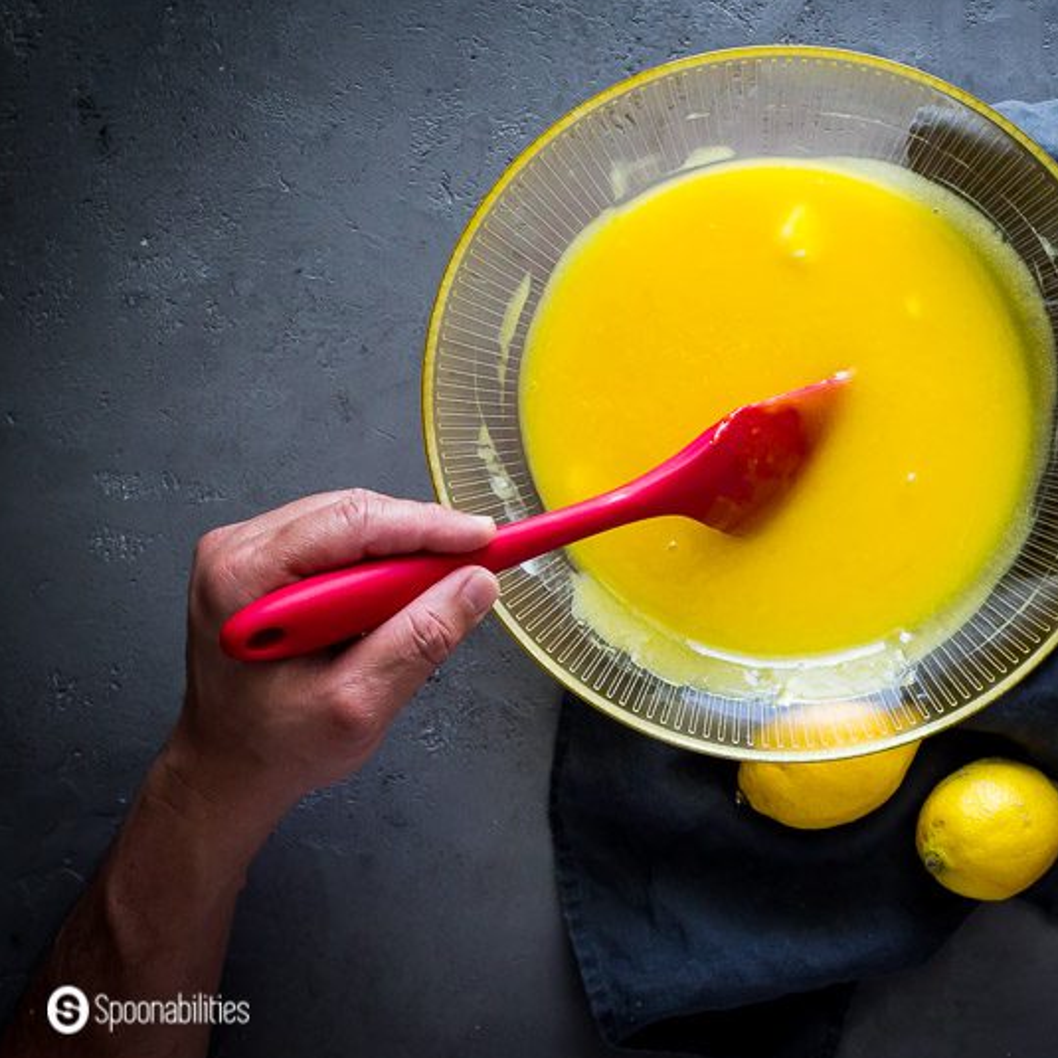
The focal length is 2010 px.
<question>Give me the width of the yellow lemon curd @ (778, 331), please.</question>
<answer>roughly 205 millimeters</answer>
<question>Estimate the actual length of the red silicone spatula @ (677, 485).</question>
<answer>roughly 249 millimeters</answer>
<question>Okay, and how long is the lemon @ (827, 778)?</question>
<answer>roughly 73 millimeters</answer>
